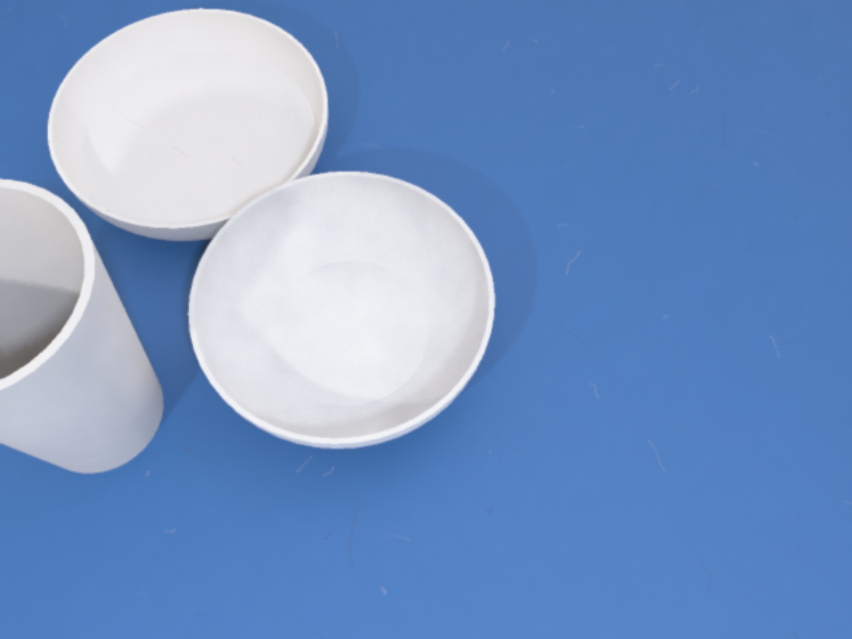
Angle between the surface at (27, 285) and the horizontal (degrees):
84
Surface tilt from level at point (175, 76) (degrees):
0
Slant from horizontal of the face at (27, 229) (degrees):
84
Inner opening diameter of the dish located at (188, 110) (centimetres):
13
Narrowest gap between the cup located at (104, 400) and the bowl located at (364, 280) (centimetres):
2
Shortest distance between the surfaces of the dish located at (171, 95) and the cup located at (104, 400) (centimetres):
5
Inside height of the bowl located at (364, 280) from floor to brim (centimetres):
3
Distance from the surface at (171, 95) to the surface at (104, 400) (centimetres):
20
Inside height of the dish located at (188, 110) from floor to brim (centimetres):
2
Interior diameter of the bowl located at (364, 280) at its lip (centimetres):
12
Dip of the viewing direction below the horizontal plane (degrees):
64
